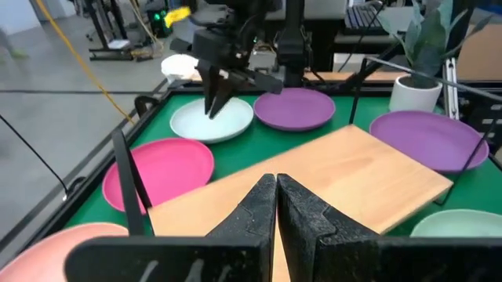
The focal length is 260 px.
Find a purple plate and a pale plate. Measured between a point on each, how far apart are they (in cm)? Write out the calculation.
Purple plate: at (299, 110), depth ~ 63.4 cm
Pale plate: at (192, 125), depth ~ 61.8 cm
Gap across the image ~ 26.5 cm
Depth gap = 63.4 - 61.8 = 1.6 cm
Straight-line distance = sqrt(gap across the image**2 + depth gap**2) = sqrt(26.5**2 + 1.6**2) = 26.5 cm
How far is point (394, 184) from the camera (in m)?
0.374
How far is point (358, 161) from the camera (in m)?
0.418
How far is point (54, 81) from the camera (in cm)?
323.2
